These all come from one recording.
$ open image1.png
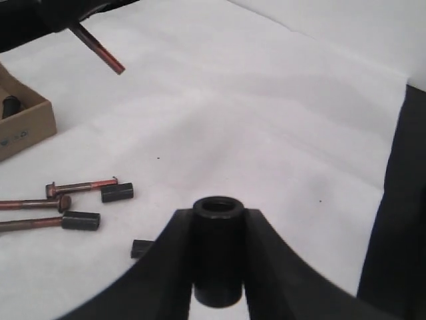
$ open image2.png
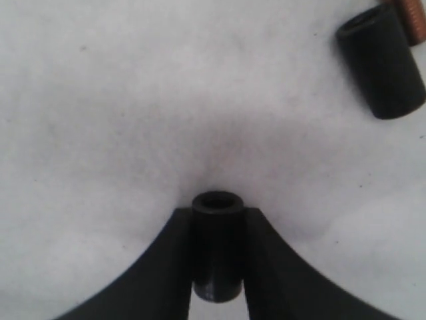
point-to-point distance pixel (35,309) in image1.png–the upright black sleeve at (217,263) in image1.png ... 26 centimetres
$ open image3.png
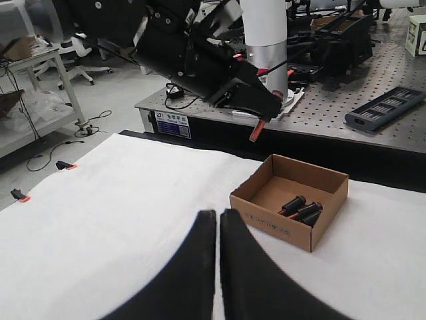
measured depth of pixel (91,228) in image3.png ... 61 centimetres
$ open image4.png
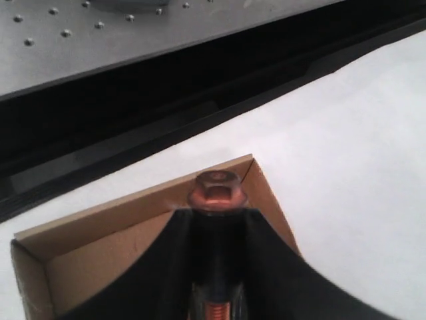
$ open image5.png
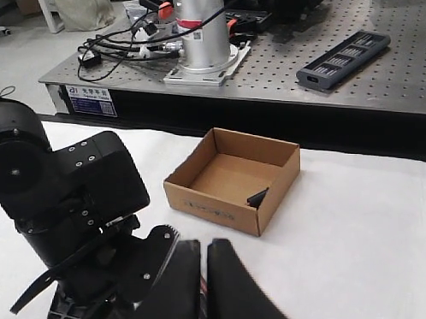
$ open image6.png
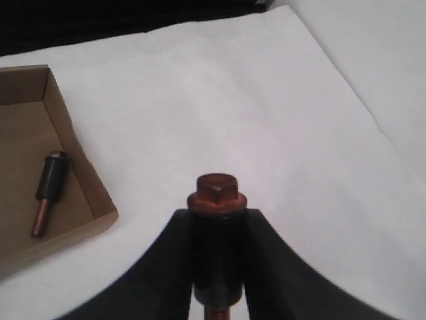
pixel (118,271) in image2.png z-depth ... 12 centimetres
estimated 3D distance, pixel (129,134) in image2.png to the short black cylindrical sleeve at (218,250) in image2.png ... 5 centimetres
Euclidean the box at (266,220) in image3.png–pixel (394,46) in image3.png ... 82 centimetres
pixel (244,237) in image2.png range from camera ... 10 centimetres
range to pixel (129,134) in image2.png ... 11 centimetres
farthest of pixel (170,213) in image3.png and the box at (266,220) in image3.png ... pixel (170,213) in image3.png
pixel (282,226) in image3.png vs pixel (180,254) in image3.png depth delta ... 41 centimetres
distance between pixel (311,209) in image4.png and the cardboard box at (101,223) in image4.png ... 16 centimetres
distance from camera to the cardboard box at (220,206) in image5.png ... 55 centimetres
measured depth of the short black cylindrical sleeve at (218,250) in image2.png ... 10 centimetres
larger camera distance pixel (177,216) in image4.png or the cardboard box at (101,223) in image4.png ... the cardboard box at (101,223) in image4.png
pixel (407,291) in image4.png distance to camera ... 25 centimetres
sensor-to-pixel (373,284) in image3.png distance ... 44 centimetres
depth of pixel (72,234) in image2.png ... 12 centimetres
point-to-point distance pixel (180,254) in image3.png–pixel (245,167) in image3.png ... 61 centimetres
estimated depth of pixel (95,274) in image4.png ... 22 centimetres
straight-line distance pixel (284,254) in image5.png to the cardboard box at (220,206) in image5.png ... 10 centimetres
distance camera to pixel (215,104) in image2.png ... 11 centimetres
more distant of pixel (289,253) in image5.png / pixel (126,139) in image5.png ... pixel (126,139) in image5.png
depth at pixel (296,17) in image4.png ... 29 centimetres
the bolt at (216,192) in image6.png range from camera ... 10 centimetres
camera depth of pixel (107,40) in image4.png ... 25 centimetres
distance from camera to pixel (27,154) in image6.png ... 29 centimetres
